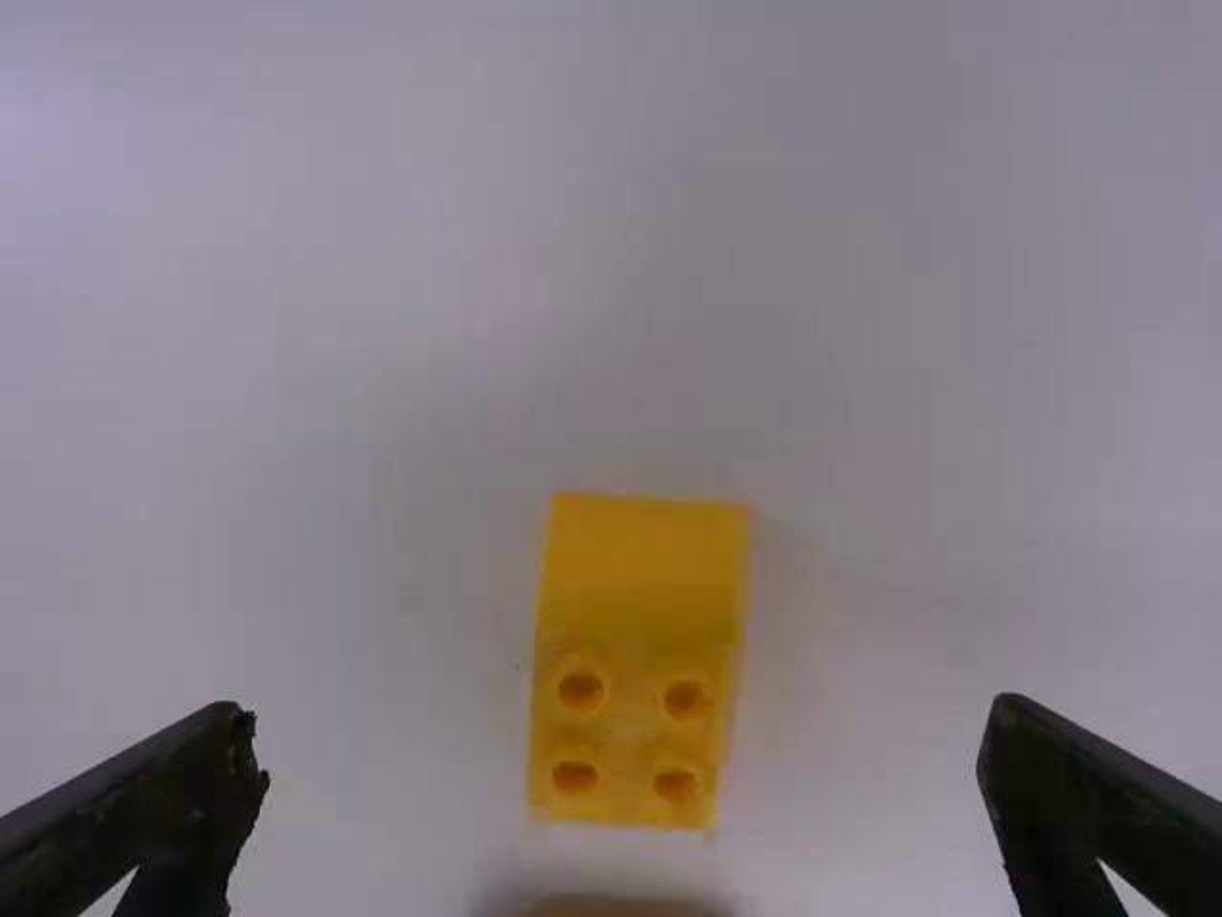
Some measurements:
Prompt: 4 cm wide hole, the block at 642,593 pass or not
Answer yes or no.
Response: Yes

Prompt: What's the distance to the block at 642,593 from the camera position? Reply in plain English.
Response: It's roughly 10.8 cm from the lens.

Prompt: Can u tell how long the block at 642,593 is
Reply in plain English.
Response: around 5.1 cm

